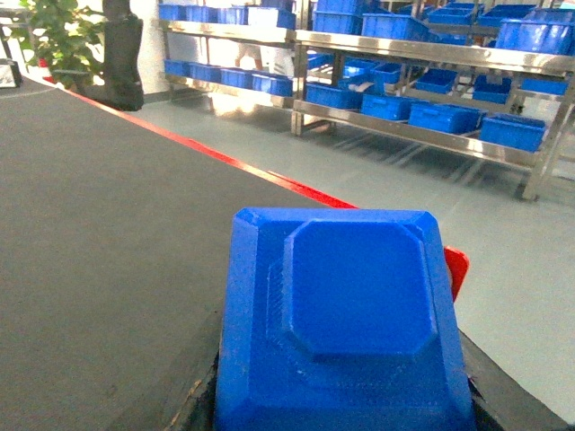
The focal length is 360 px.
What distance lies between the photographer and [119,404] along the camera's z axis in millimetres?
289

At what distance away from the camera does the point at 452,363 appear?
66 millimetres

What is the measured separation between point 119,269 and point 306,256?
430mm

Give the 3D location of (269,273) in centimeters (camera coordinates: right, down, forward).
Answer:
(-0.5, 0.9, 6.8)

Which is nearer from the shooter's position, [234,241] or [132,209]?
[234,241]

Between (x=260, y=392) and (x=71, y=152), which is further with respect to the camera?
(x=71, y=152)

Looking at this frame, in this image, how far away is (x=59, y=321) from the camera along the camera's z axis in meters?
0.361

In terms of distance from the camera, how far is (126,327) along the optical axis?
359 mm

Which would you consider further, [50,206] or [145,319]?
[50,206]

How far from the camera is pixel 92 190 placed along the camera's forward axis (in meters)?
0.623

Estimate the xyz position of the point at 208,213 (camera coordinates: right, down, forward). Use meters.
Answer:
(-0.137, -0.019, 0.575)

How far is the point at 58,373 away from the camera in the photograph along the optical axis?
31.0 cm

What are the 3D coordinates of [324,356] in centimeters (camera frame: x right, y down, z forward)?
(0.5, 2.2, 6.1)

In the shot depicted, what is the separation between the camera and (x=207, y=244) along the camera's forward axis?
1.628 ft

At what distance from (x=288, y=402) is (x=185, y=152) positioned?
2.624ft

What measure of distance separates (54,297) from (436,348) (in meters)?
0.435

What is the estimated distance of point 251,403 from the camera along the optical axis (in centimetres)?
6.0

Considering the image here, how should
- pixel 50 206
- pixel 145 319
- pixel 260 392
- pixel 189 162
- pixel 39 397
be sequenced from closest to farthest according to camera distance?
1. pixel 260 392
2. pixel 39 397
3. pixel 145 319
4. pixel 50 206
5. pixel 189 162

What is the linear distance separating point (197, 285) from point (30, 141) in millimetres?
676

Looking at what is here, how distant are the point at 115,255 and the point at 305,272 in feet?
1.508

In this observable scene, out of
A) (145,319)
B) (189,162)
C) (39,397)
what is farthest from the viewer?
(189,162)

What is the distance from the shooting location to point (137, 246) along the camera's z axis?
1.581 ft

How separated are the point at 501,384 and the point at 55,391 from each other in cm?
34.6
